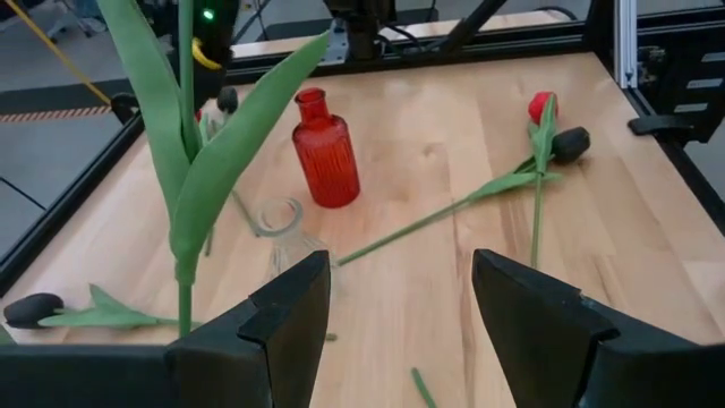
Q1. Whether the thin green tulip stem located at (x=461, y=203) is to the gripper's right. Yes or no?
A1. Yes.

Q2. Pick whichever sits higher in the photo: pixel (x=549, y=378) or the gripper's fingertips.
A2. The gripper's fingertips.

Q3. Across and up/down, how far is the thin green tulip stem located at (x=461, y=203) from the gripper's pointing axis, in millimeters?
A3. 91 millimeters to the right / 73 millimeters down.

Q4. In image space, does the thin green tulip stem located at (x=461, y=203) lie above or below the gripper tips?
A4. Above.

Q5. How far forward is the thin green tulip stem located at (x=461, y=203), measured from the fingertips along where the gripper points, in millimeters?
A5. 272 millimeters.

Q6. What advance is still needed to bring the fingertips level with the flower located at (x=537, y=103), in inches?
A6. 14.6 inches.

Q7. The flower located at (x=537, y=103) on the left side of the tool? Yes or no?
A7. No.

